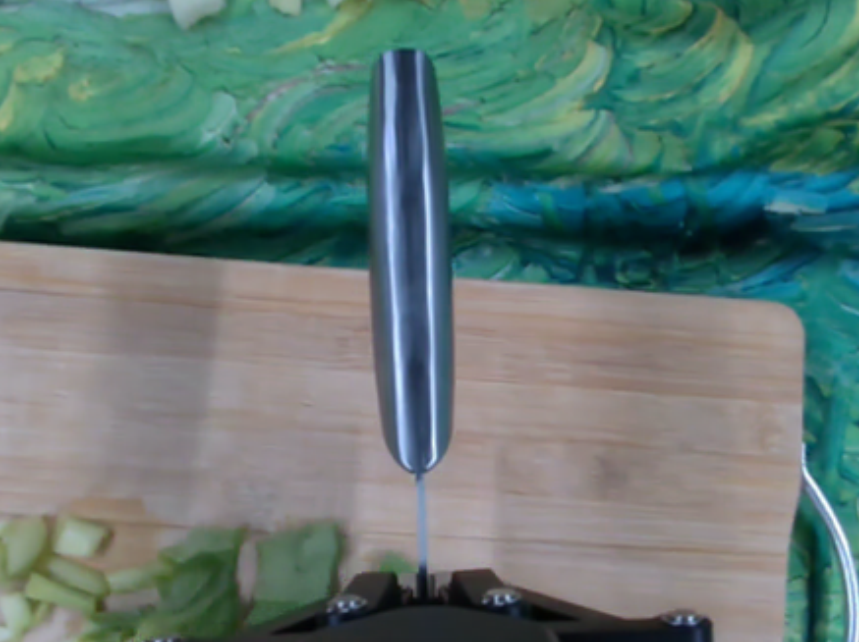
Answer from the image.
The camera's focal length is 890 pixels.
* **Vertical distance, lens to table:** 34.3 cm.
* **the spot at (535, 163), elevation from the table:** 0.0 cm.
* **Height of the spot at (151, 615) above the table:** 2.1 cm.
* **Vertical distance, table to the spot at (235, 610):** 1.8 cm.
